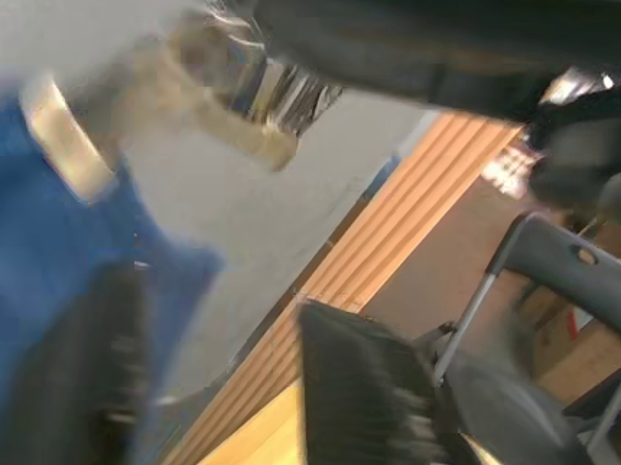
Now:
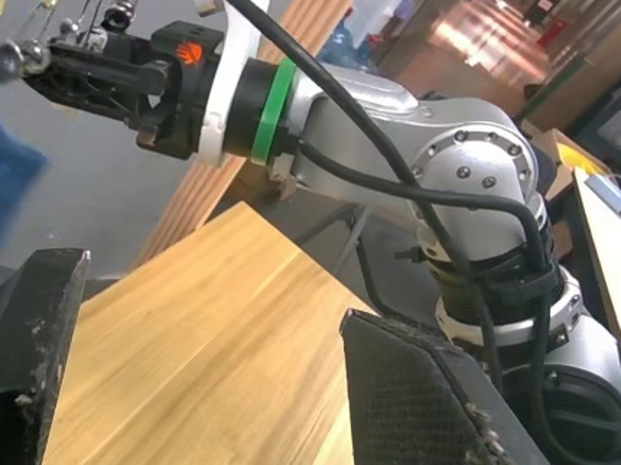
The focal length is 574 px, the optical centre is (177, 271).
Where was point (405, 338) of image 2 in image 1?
on the gripper
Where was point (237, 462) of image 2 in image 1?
out of view
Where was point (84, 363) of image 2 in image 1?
out of view
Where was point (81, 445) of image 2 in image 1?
out of view
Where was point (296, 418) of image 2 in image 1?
out of view
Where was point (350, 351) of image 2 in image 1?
on the gripper
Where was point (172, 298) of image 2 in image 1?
[268, 453]
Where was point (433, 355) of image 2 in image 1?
on the gripper
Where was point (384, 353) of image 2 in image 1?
on the gripper
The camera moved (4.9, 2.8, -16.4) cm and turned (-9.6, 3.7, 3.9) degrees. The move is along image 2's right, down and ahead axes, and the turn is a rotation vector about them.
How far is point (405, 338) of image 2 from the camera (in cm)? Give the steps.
Same point in image 1: it moves with the camera, so can't triangulate
Depth ≈ 8.5 cm
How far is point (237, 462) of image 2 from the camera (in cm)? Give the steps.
Same point in image 1: out of view, so can't triangulate
Depth ≈ 46.4 cm
